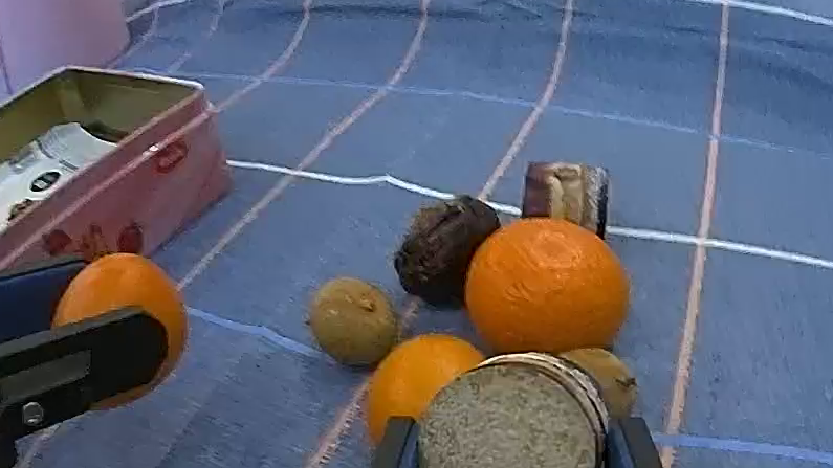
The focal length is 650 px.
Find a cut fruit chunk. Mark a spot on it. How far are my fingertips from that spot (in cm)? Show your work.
Where the fingertips would meet: pixel (515, 445), depth ~ 12.9 cm
Cut fruit chunk: pixel (508, 450), depth ~ 10.8 cm
Forward = object depth - fingertip depth = 10.8 - 12.9 = -2.1 cm
Right of the fingertips ~ -0.1 cm
Down from the fingertips ~ -0.5 cm
Straight-line distance = sqrt(forward**2 + right**2 + down**2) = sqrt((-2.1)**2 + (-0.1)**2 + (-0.5)**2) = 2.2 cm
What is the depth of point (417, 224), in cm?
20.6
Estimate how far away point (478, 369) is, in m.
0.112
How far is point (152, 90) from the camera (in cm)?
26.5
